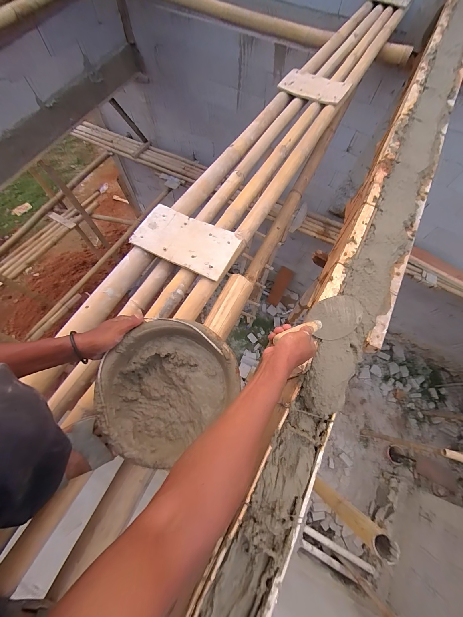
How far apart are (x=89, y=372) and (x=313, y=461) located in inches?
22.16

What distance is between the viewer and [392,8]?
1.37 meters

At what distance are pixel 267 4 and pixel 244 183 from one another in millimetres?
1849

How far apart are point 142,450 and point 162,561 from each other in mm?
213

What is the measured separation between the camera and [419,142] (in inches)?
32.63

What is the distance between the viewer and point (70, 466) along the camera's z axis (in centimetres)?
45.8

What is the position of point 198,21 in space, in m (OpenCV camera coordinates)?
(-0.245, -2.127, 1.779)

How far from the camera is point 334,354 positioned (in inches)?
21.14

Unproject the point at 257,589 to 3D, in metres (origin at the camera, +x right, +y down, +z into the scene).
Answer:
(0.049, 0.521, 0.445)

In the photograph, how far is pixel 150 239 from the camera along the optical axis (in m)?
0.73

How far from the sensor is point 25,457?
0.22 meters

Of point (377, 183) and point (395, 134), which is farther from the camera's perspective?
point (395, 134)

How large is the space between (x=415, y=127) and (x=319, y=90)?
0.51 metres

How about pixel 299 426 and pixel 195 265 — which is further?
pixel 195 265

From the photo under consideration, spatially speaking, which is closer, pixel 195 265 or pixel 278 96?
pixel 195 265

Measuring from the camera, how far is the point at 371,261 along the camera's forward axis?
64.1 cm

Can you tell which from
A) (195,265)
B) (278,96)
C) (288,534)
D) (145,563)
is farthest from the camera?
(278,96)

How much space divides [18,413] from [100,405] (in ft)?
0.67

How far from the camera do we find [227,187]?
2.873ft

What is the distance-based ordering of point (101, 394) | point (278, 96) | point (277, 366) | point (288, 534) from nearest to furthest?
point (277, 366) → point (101, 394) → point (288, 534) → point (278, 96)

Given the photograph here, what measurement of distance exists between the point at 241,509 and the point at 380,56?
2.13 metres

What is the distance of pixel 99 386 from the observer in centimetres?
41.3

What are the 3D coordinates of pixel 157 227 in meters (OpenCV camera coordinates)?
(-0.231, -0.252, 0.751)
